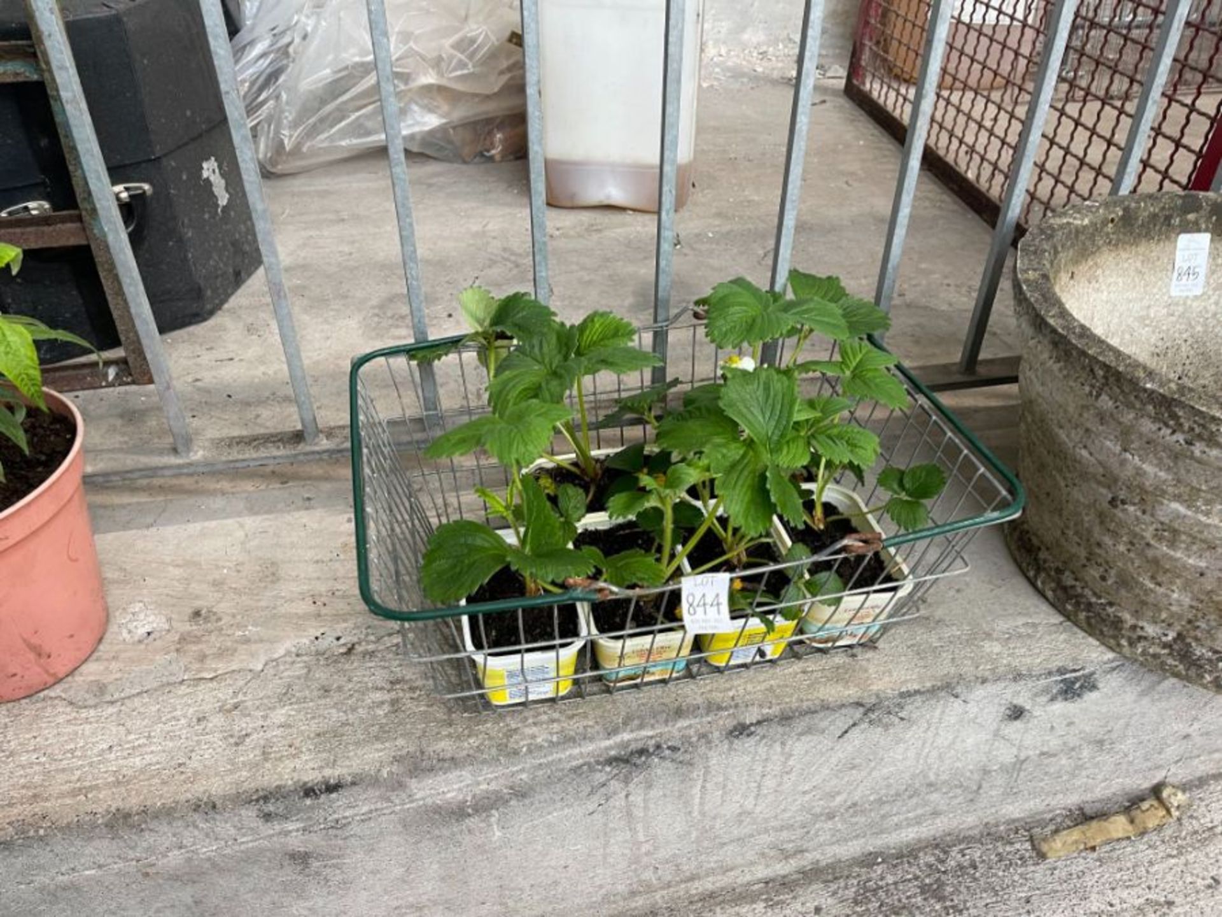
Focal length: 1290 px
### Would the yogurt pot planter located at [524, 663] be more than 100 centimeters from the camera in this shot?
No

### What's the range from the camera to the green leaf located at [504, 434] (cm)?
About 78.7 centimeters

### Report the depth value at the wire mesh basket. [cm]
About 89.1 centimeters

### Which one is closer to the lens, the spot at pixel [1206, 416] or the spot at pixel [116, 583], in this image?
The spot at pixel [1206, 416]

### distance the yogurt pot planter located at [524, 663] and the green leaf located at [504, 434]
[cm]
About 16.4 centimeters

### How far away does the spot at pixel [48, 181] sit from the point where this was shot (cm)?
About 117.9 centimeters

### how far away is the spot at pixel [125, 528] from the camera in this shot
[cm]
About 103.2 centimeters

